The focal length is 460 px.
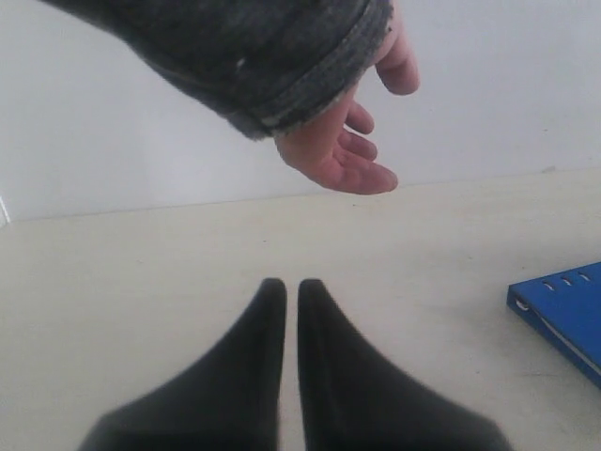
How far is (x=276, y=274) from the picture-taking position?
20.12 inches

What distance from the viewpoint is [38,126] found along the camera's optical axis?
61.7 cm

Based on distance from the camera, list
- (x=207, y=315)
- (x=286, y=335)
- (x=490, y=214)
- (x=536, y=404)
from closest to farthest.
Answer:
(x=286, y=335), (x=536, y=404), (x=207, y=315), (x=490, y=214)

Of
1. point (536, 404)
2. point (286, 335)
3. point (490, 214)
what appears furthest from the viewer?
point (490, 214)

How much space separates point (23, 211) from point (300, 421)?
543 millimetres

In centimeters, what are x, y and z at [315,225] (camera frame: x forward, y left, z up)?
(60.7, -2.2, -2.8)

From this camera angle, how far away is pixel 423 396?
66 mm

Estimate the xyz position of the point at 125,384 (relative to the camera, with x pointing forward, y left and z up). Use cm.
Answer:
(38.3, 14.2, -14.8)

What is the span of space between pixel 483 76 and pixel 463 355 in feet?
1.347

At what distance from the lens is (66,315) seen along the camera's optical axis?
477 millimetres

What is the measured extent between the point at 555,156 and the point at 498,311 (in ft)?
1.259

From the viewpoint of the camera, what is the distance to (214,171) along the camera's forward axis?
0.666 meters

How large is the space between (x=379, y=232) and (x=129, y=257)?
0.312 meters

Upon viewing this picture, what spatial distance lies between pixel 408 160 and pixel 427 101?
88mm

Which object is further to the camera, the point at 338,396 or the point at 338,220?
the point at 338,220

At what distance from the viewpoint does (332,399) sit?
62 mm

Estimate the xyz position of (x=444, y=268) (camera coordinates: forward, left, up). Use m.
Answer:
(0.497, -0.156, -0.068)

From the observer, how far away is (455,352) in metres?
0.386

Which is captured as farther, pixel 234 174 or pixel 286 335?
pixel 234 174

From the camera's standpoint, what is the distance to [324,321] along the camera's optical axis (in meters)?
0.091

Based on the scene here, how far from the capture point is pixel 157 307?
1.557ft

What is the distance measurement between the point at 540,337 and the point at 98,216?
0.590m

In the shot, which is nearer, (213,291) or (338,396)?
(338,396)
